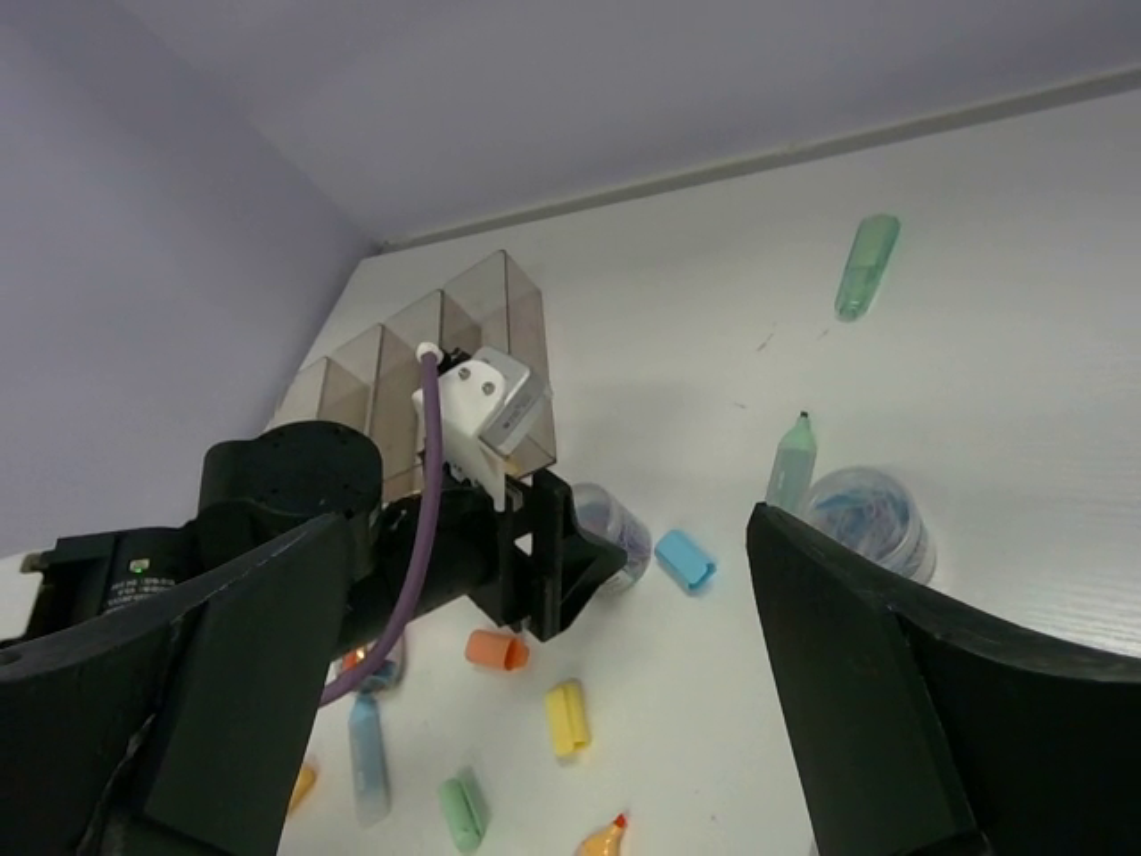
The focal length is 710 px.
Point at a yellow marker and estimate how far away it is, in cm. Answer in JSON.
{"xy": [564, 699], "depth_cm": 43.6}
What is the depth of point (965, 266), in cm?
45.5
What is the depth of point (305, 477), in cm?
27.2
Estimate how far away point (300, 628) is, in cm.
12.0
